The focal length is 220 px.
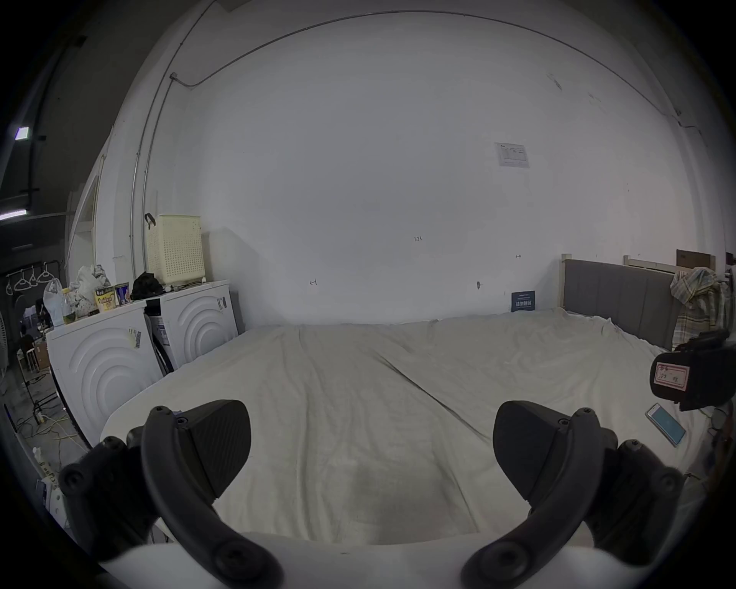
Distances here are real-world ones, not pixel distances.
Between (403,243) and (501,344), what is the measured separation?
0.732 metres

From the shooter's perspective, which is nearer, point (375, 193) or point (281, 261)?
point (375, 193)

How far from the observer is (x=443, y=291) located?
119.8cm

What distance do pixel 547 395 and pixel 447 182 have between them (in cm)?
112.6

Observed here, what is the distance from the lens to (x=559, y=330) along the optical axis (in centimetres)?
72.0

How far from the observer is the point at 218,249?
54.72 inches

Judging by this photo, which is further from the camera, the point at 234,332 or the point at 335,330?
the point at 234,332

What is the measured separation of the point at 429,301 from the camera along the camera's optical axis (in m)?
1.219

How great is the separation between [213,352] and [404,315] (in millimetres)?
1067

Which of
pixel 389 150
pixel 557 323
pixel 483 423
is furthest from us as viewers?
pixel 389 150

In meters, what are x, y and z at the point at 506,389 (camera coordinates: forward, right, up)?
(0.489, 0.380, -0.260)

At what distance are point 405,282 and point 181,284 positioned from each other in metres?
1.426

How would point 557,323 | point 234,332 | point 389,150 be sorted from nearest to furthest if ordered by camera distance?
point 557,323, point 389,150, point 234,332

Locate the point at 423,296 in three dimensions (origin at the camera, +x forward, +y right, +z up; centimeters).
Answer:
(122.1, 31.3, -1.1)

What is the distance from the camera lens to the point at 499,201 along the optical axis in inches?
41.29

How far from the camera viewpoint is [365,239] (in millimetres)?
1217

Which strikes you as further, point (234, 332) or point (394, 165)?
point (234, 332)

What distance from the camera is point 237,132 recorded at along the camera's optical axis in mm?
1190

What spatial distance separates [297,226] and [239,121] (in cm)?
113.1

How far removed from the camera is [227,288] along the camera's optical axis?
1.266 metres

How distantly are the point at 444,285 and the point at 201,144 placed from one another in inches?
90.20

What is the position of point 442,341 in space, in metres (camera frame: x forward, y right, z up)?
(0.865, 0.309, -0.192)

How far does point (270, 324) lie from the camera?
1417mm
